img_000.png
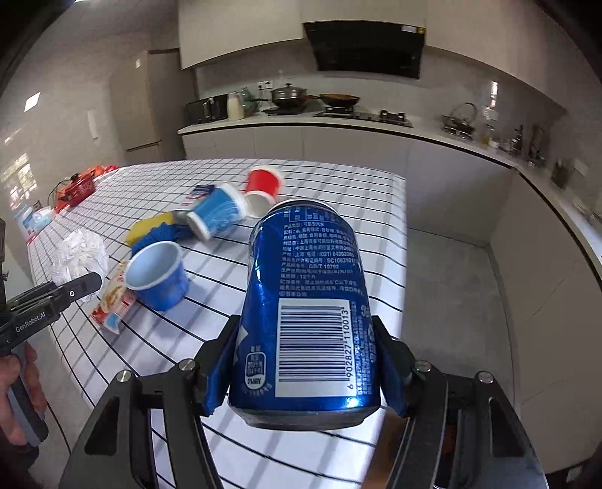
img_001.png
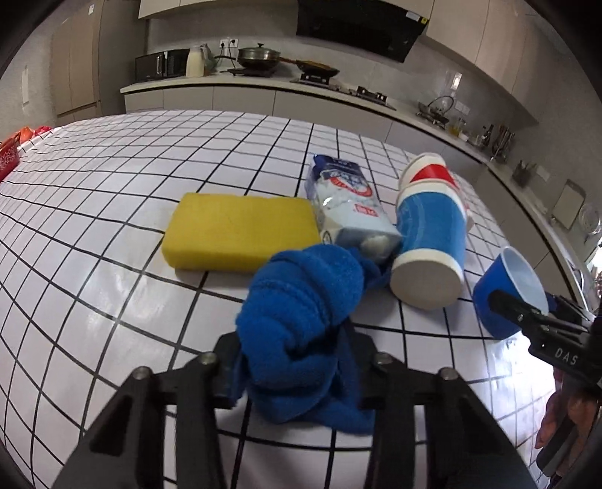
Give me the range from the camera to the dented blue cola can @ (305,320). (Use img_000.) About 80 mm.
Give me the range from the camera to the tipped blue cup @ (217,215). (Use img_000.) The camera is 316 mm from the tipped blue cup @ (217,215).
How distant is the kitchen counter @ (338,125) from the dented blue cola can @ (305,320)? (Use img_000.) Best guess: 1598 mm.
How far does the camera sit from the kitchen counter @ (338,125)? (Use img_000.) 1354 mm, roughly.
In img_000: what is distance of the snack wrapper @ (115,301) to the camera Its depth is about 214 mm.
